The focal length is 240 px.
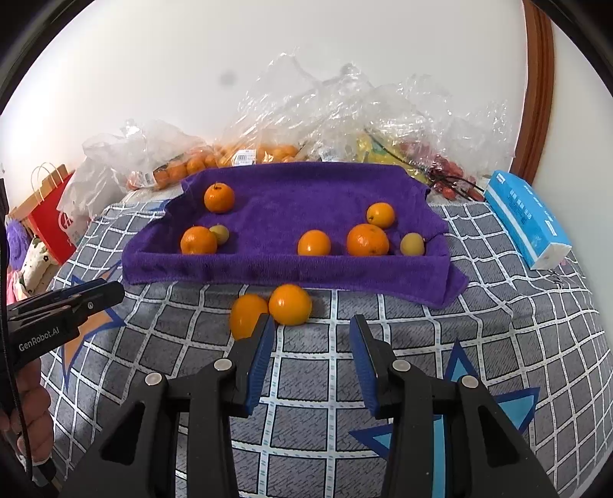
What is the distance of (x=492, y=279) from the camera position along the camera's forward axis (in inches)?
8.45

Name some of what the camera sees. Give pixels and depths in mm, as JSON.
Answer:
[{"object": "towel", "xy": [287, 215], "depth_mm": 301}]

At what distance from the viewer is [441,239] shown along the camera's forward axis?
211 millimetres

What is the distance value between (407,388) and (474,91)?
0.58 m

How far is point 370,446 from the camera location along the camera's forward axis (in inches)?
4.61

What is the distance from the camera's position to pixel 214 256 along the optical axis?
206 mm

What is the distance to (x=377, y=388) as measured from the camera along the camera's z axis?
0.227 feet

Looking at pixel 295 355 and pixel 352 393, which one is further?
pixel 295 355

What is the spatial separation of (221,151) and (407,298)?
424mm

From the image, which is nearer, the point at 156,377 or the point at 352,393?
the point at 156,377

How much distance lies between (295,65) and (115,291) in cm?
39.3

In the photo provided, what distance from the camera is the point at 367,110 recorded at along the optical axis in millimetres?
335

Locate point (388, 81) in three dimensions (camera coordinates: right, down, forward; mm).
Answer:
(152, -354, 348)

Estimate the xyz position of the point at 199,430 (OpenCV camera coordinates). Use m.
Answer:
(-0.030, 0.045, 0.045)

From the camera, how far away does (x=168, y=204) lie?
26.3 centimetres

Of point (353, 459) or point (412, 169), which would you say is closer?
point (353, 459)

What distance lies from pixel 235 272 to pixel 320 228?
0.12m

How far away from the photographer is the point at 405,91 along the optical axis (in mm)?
247
